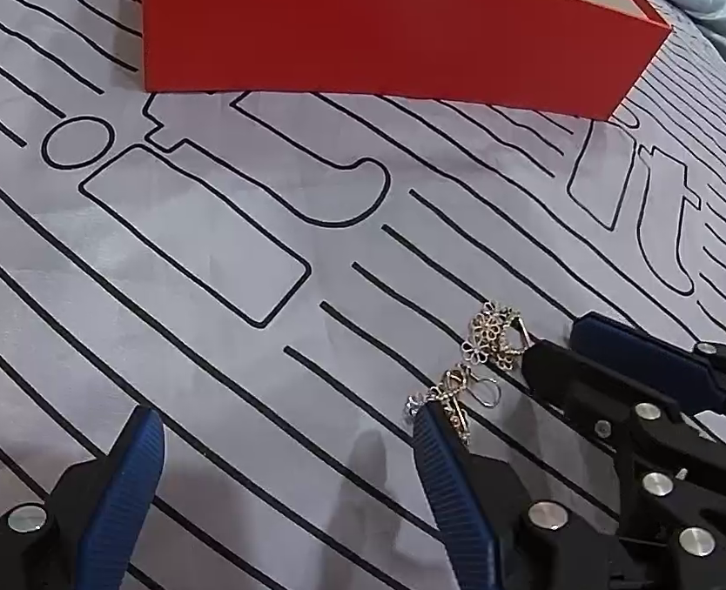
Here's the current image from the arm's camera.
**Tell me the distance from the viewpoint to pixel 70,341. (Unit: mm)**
Estimated at 133 mm.

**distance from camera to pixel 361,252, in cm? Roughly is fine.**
About 17 cm.

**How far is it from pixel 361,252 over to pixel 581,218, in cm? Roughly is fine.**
Looks like 10 cm.

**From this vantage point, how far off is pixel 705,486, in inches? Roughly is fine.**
About 4 in.

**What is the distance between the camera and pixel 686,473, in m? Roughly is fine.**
Looks like 0.10 m.

